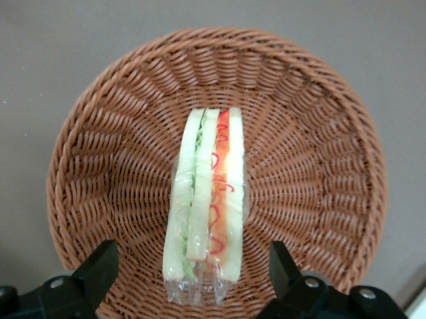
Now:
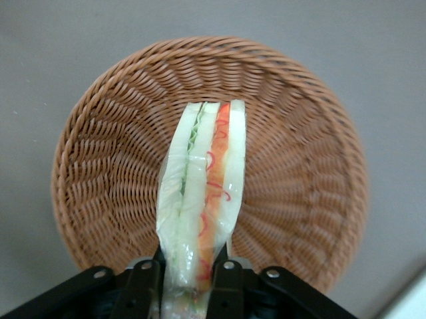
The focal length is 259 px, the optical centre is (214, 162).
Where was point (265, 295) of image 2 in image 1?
on the gripper
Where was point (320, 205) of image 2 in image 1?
[333, 208]
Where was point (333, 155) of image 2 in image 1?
[350, 154]
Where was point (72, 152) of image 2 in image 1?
[75, 145]
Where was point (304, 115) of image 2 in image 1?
[321, 115]
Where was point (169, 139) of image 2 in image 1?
[179, 137]
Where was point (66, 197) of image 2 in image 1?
[64, 196]
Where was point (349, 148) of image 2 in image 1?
[370, 147]
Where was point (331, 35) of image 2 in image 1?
[341, 41]
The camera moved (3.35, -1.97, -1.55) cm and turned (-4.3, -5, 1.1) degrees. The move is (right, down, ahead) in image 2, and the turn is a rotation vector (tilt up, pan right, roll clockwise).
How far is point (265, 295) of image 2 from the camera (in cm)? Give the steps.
Match in image 1: it moves with the camera, so can't triangulate
Depth ~ 10.4 cm
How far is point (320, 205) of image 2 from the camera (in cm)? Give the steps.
Match in image 1: (333, 208)
Lens distortion: small
With the camera's turn undone = (333, 208) rotated by (4.3, 5, -1.1) degrees = (361, 187)
Disparity in x = 361 - 320 = 41 px
Pixels from centre = 361 - 214 = 147 px
Depth = (focal length * move right - pixels from centre * move ahead) / disparity = (259 * 3.35 - 147 * (-1.55)) / 41 = (867.65 - (-227.85)) / 41 = 1095.5 / 41 = 26.7 cm
